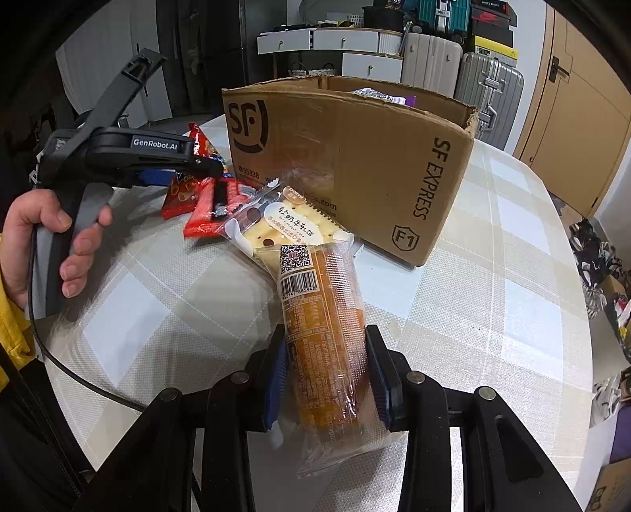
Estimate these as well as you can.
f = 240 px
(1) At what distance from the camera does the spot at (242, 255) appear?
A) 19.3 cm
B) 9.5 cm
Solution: A
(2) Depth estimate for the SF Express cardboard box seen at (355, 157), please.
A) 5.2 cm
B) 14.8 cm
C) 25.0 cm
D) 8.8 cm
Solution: B
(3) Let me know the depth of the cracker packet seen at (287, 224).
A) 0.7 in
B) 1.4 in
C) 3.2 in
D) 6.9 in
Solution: D
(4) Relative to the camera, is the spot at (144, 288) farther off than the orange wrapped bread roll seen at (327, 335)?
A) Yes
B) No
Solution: A
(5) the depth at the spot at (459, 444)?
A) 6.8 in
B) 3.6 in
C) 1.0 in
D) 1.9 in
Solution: B
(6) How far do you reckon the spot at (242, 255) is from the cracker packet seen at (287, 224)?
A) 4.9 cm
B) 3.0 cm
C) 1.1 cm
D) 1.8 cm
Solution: A
